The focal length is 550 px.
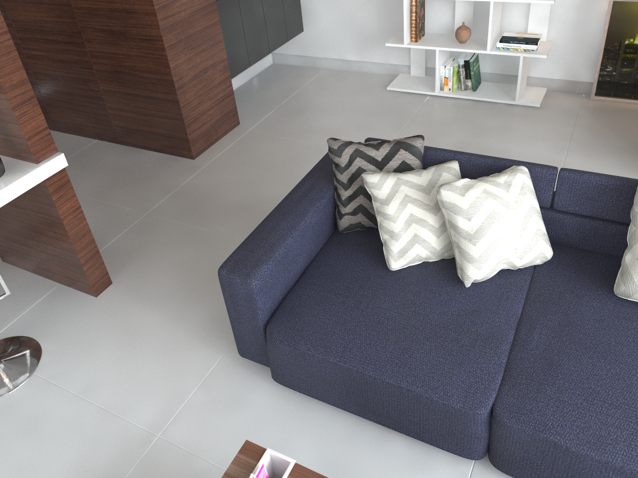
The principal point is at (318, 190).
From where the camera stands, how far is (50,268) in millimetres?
2752

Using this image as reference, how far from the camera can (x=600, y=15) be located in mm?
3664

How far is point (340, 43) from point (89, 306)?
9.94 feet

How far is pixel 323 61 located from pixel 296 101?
70 cm

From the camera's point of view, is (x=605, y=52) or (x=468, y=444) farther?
(x=605, y=52)

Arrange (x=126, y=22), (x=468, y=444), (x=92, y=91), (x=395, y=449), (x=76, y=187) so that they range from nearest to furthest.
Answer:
(x=468, y=444)
(x=395, y=449)
(x=126, y=22)
(x=76, y=187)
(x=92, y=91)

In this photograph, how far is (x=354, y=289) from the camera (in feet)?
6.87

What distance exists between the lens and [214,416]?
207 cm

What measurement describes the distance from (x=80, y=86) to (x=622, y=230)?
11.4 ft

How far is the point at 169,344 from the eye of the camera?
7.83 ft

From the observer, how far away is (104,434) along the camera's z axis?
2.05 meters

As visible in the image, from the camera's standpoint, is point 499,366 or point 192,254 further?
point 192,254

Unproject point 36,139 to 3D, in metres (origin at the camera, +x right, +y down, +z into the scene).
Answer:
(-1.15, -0.20, 2.24)

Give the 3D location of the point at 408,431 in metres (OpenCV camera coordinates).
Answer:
(0.30, 0.82, 1.87)

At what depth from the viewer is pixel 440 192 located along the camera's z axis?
2061mm

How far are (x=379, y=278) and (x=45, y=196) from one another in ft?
4.82

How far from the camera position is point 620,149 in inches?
131

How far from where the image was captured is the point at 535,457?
1.64m

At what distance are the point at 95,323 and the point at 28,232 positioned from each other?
0.56 metres

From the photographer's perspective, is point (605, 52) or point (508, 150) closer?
point (508, 150)

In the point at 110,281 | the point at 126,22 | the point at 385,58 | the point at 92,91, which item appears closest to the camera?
the point at 110,281

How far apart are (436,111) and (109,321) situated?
2613 millimetres

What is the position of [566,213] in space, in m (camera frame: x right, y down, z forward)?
(0.97, 0.09, 2.17)
